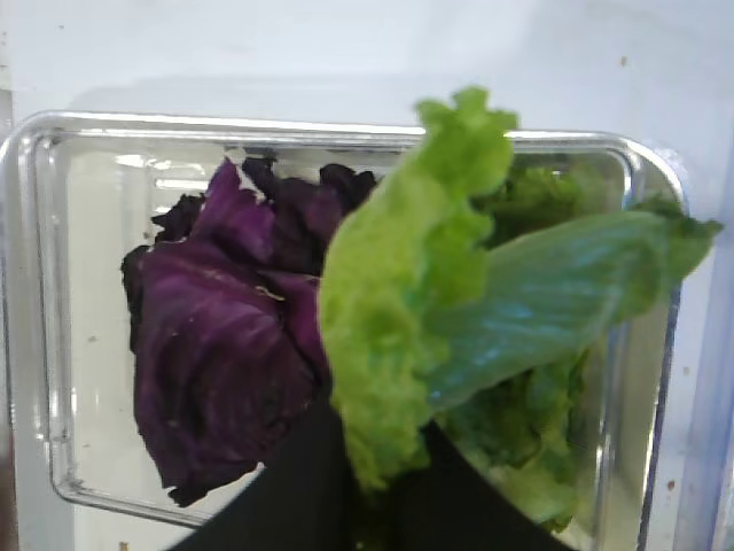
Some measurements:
### Relative to the camera, is the spot at pixel 46,362 farther off than the spot at pixel 411,439?
(a) Yes
(b) No
(a) Yes

### Relative to the camera, is the spot at pixel 373,133 farther off than the spot at pixel 39,121?
(a) Yes
(b) No
(b) No

### Relative to the camera, is the spot at pixel 14,41 farther off than the spot at pixel 204,423?
(a) No
(b) Yes
(b) Yes

